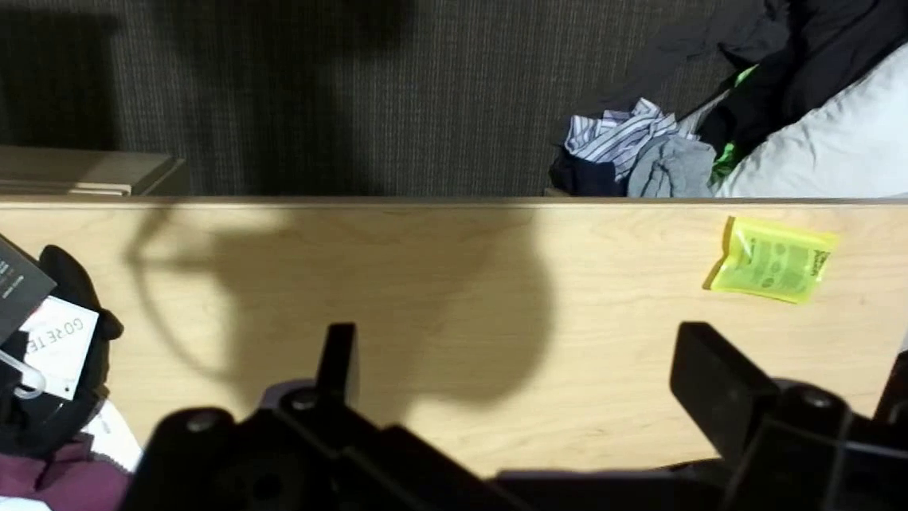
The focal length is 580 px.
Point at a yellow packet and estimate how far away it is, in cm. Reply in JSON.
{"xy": [772, 259], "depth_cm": 45.9}
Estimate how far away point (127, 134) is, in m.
1.091
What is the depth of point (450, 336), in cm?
45.6
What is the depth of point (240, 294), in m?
0.414
